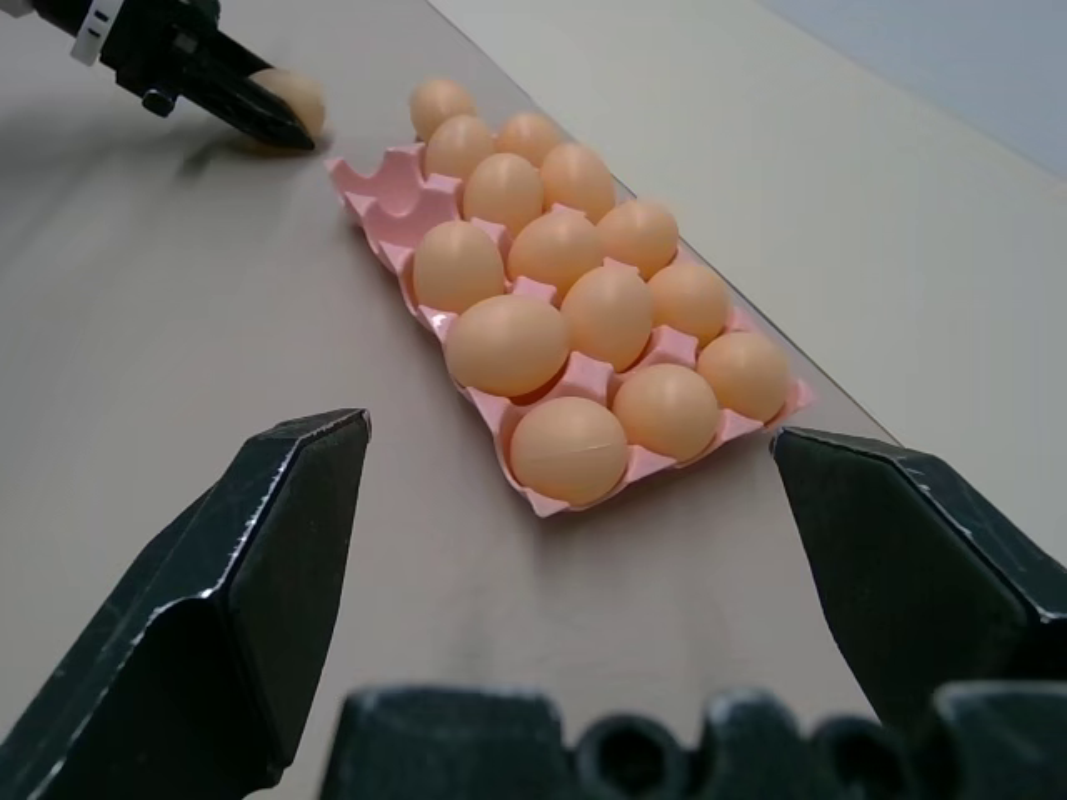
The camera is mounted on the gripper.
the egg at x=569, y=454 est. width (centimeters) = 4.2
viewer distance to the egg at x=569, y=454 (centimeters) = 22.6
